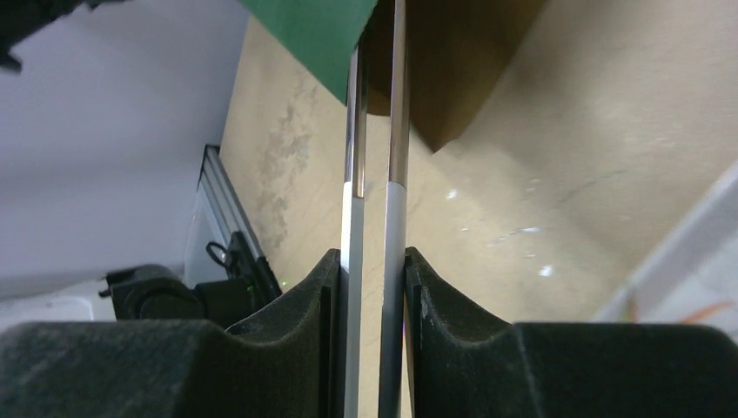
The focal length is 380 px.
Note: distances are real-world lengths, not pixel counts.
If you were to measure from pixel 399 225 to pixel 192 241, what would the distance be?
671mm

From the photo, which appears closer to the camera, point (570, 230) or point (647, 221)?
point (647, 221)

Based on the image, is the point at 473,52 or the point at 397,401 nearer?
the point at 397,401

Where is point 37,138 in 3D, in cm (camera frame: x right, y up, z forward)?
(-44.6, 9.9, 48.9)

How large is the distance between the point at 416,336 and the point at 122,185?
64.6 centimetres

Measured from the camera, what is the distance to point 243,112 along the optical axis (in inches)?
19.69

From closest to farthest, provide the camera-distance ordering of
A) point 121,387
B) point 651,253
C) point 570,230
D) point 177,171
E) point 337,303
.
point 121,387, point 337,303, point 651,253, point 570,230, point 177,171

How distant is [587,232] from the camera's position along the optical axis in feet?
0.56

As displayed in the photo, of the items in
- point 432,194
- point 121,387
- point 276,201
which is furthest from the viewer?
point 276,201

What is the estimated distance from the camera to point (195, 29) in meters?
0.51

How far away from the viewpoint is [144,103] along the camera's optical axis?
531 mm

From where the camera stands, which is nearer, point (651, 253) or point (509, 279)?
point (651, 253)

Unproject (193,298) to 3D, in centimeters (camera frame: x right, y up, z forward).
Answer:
(-19.3, -8.9, 39.6)

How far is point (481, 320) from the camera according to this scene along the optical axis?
0.255ft

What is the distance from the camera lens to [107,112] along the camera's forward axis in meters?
0.51

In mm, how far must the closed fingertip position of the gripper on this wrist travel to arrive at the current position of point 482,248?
89

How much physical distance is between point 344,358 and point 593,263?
0.12m

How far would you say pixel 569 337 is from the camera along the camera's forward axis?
0.03 m

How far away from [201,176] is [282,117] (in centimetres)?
30.8

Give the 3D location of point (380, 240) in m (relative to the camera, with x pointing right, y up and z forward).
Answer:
(0.004, -0.020, 0.284)

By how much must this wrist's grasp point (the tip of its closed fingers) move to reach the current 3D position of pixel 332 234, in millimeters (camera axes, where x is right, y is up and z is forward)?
(-37, -3, 185)

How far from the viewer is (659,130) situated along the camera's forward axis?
14.7 cm

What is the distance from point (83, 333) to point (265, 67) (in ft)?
1.51

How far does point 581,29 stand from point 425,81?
0.10 meters

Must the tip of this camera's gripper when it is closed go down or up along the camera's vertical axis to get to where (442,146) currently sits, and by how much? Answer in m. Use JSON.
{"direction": "up", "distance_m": 0.058}

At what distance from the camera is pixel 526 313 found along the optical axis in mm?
194

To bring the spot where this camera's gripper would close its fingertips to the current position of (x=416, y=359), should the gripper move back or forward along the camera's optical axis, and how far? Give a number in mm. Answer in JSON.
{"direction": "back", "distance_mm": 55}
